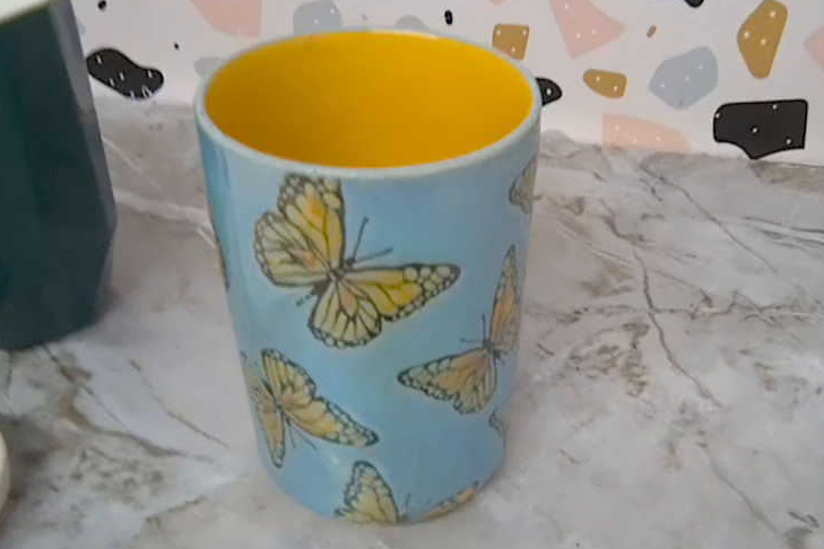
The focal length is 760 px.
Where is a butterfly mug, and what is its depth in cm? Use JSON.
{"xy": [370, 138], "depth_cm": 23.2}
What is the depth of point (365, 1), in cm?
44.7
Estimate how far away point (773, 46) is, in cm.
44.2
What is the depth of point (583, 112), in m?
0.47
